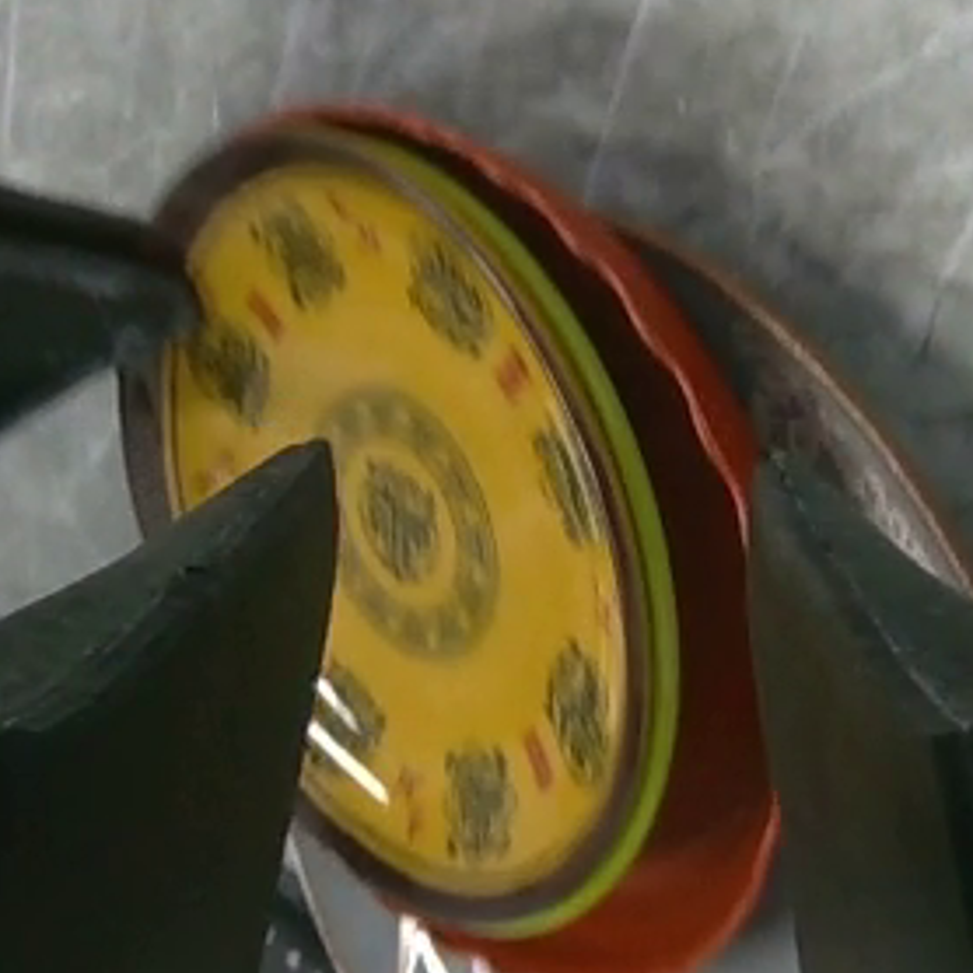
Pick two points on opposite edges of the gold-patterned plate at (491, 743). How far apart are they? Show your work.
Actual size ≈ 15.1 cm
Edges: (216, 158), (616, 880)
Size in pixels = √((616 - 216)² + (880 - 158)²) = 825 px
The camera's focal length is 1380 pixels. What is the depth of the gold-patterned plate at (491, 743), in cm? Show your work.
Distance = focal length · actual size / size in pixels = 1380 · 15.1 / 825 = 25.3 cm
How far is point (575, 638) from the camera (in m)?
0.232
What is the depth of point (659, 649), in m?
0.209
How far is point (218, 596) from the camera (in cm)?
10.0
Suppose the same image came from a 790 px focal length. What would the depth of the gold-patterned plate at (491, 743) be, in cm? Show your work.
Distance = focal length · actual size / size in pixels = 790 · 15.1 / 825 = 14.5 cm
